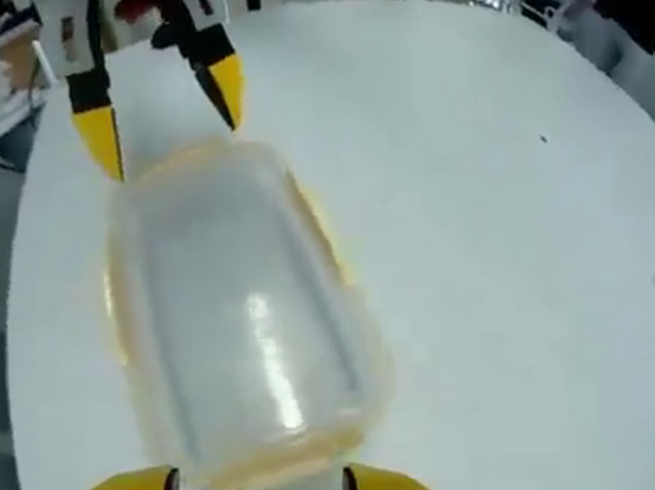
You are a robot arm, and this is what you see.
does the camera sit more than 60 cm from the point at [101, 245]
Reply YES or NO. NO.
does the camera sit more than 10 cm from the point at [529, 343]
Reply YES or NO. YES.
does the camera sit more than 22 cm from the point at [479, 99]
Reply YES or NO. YES.
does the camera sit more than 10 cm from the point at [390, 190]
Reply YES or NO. YES.
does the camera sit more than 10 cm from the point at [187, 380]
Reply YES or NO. YES.
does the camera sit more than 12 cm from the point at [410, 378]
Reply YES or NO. YES.
